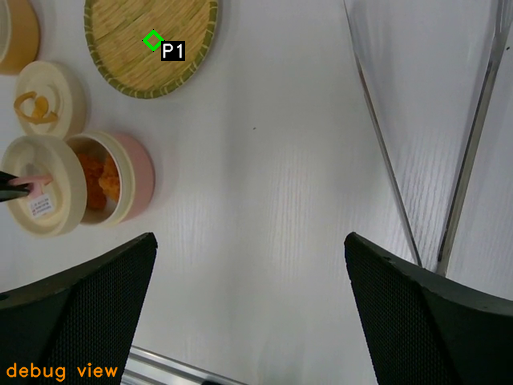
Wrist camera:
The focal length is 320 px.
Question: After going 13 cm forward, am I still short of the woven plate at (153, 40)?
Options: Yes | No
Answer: Yes

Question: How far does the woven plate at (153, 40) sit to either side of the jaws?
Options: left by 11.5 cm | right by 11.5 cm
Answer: left by 11.5 cm

